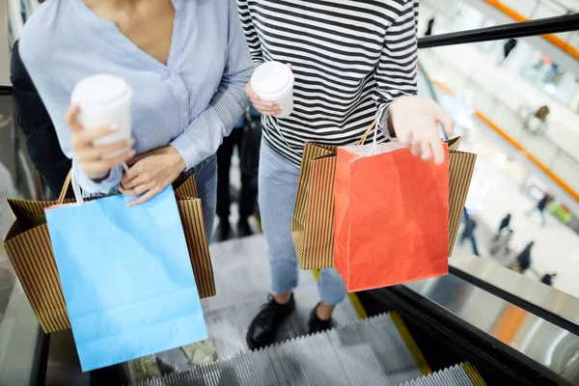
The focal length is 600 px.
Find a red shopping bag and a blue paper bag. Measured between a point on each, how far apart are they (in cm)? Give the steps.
Red shopping bag: at (388, 216), depth: about 115.6 cm
Blue paper bag: at (125, 277), depth: about 106.8 cm
Offset in the image plane: about 49.5 cm
Depth offset = 115.6 - 106.8 = 8.8 cm
Total distance = sqrt(offset in the image plane^2 + depth offset^2) = sqrt(49.5^2 + 8.8^2) = 50.3 cm
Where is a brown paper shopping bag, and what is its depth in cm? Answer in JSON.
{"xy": [322, 201], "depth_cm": 120.3}
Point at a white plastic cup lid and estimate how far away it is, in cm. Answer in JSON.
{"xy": [100, 91], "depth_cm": 82.5}
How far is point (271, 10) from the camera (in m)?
1.156
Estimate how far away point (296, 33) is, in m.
1.164
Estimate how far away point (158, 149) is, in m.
1.106
